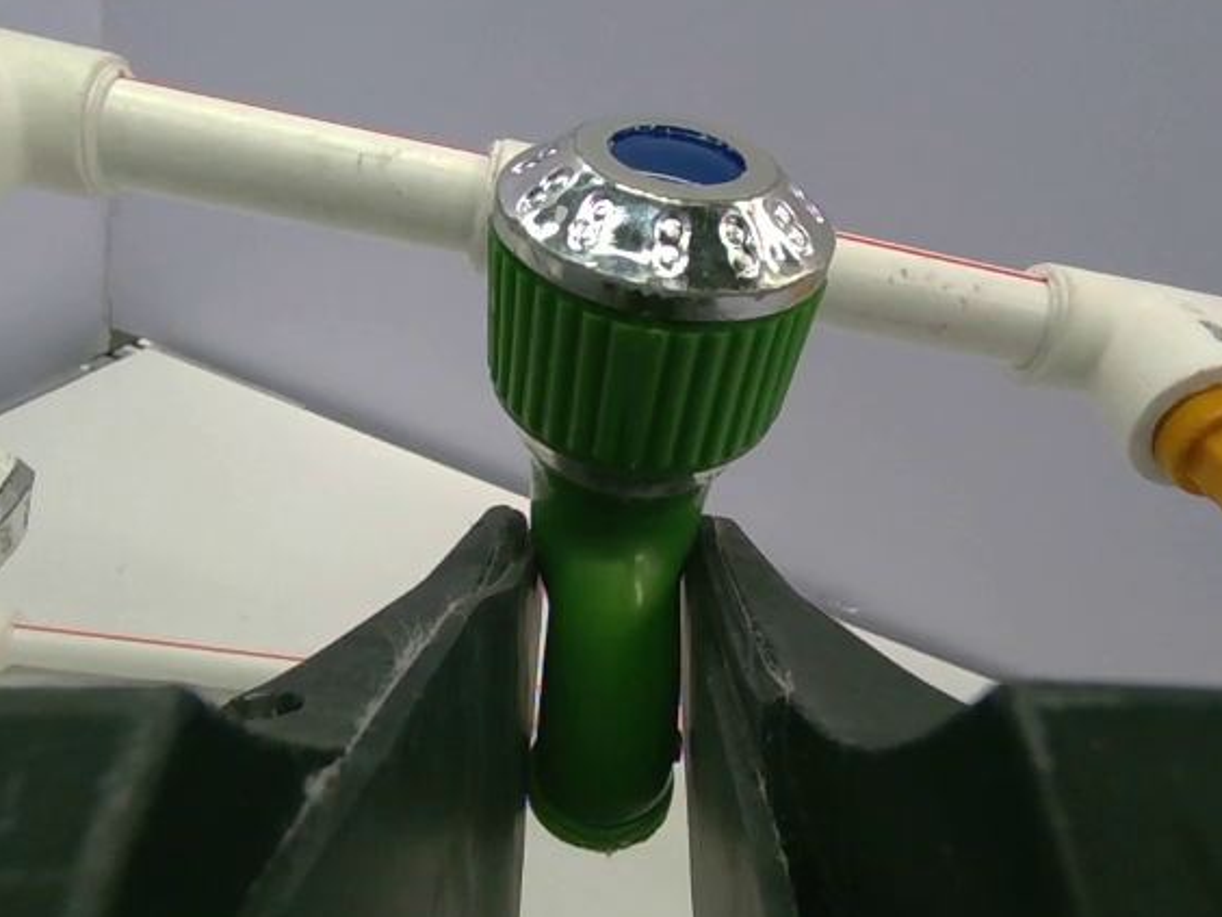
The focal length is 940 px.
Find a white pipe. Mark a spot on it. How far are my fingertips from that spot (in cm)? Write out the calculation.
Where the fingertips would meet: pixel (611, 535), depth ≈ 14.9 cm
White pipe: pixel (198, 148), depth ≈ 20.7 cm
Forward = object depth - fingertip depth = 20.7 - 14.9 = 5.8 cm
Right of the fingertips ≈ -9.3 cm
Down from the fingertips ≈ -7.9 cm
Straight-line distance = √(forward² + right² + down²) = √(5.8² + (-9.3)² + (-7.9)²) = 13.5 cm
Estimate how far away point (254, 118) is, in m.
0.209
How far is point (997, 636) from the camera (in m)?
0.730
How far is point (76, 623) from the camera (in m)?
0.561
